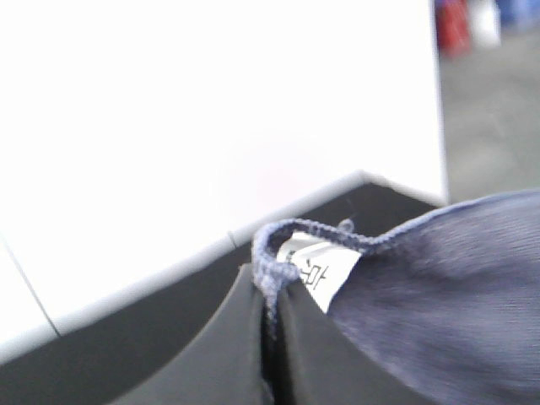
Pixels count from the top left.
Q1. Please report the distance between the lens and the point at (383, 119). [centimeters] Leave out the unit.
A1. 108.4

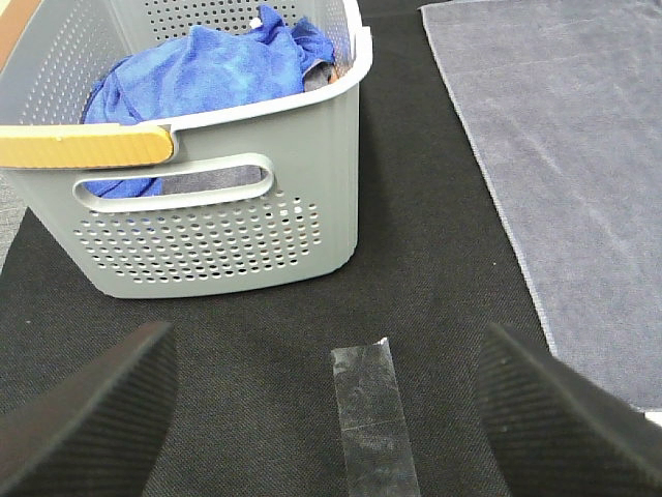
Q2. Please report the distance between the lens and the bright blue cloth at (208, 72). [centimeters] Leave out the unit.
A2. 48.4

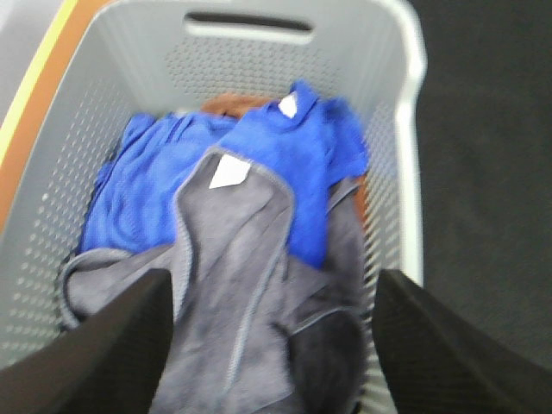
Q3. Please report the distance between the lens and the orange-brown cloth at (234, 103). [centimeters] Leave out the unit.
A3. 45.5

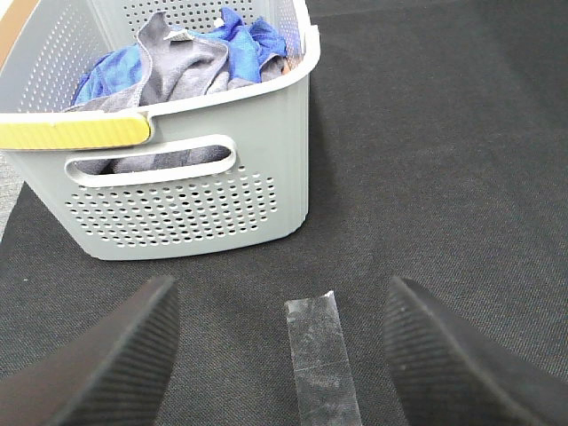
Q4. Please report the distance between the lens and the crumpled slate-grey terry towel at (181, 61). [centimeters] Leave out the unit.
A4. 46.3

